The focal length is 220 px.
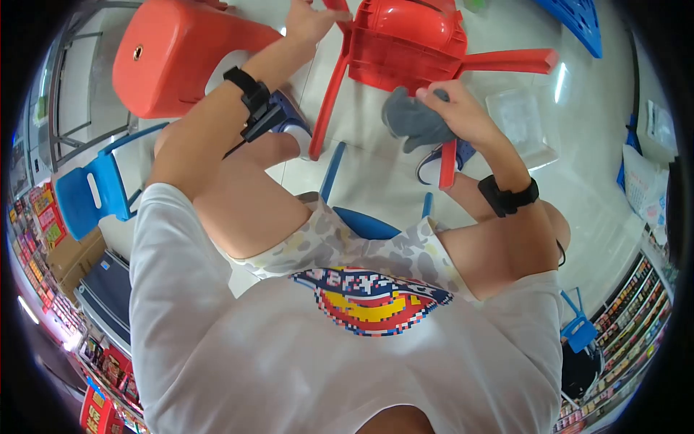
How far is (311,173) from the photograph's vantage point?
0.789 m

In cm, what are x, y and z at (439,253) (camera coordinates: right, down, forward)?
(18.2, 7.8, 39.8)

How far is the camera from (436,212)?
848 mm

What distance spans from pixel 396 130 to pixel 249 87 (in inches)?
9.48

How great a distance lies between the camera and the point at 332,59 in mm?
611

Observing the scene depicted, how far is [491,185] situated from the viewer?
0.293 metres

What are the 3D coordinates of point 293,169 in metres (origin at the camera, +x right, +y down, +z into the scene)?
(-0.193, -0.162, 0.795)

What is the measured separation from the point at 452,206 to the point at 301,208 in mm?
612

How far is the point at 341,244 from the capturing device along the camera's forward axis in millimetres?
461

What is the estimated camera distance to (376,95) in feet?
2.162

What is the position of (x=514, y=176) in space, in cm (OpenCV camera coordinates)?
(21.4, -4.7, 21.8)

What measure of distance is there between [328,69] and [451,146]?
470mm

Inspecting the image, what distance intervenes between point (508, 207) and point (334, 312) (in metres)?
0.285

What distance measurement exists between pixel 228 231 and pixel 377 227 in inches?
13.09

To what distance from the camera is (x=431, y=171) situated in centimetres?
72.8

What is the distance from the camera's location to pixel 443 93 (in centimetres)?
26.0

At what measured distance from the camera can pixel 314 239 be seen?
415 mm

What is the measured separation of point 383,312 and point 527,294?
22.1 cm
